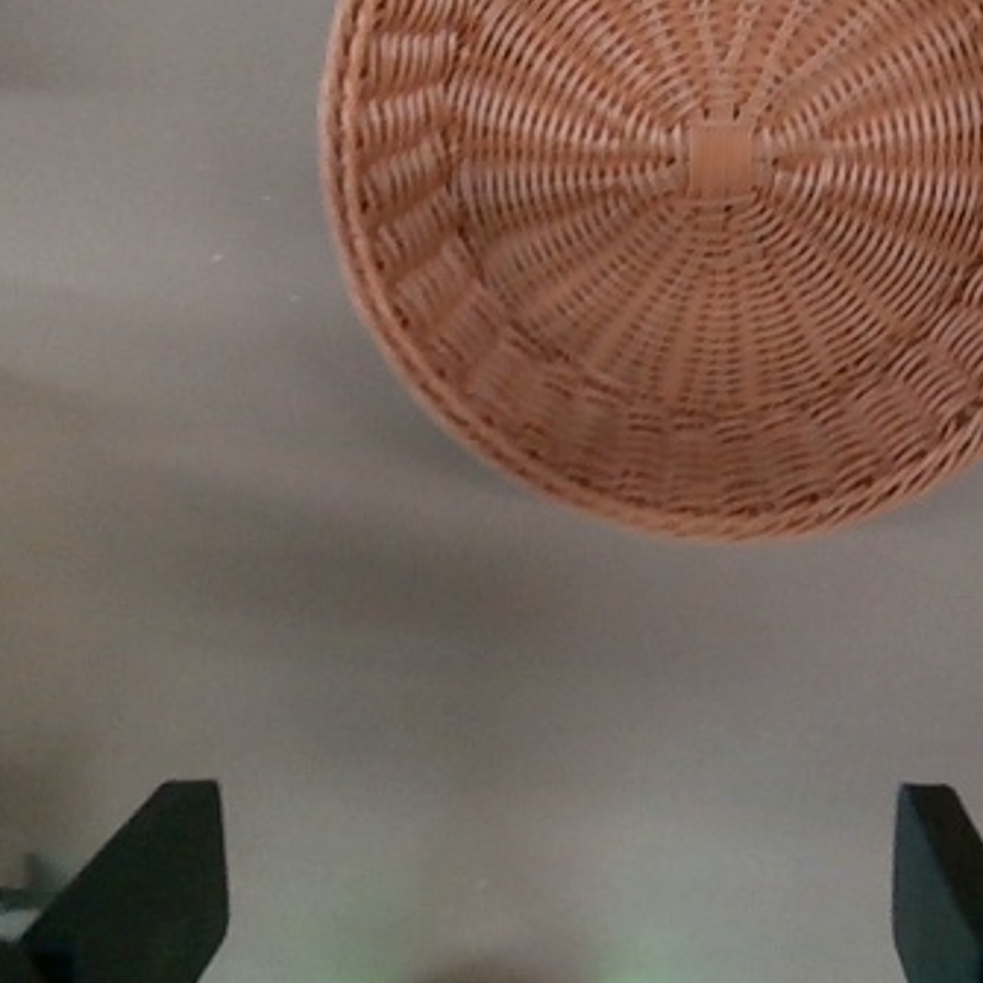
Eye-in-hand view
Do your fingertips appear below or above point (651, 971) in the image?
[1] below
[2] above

2

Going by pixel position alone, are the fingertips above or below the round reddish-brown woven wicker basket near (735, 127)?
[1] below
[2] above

1

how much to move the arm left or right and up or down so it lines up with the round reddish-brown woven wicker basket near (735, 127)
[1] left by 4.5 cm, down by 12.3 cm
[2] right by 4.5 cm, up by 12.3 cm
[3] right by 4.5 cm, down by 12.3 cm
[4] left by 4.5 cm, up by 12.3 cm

2

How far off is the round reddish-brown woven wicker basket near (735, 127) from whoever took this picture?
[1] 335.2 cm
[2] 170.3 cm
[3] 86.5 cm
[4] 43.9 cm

4

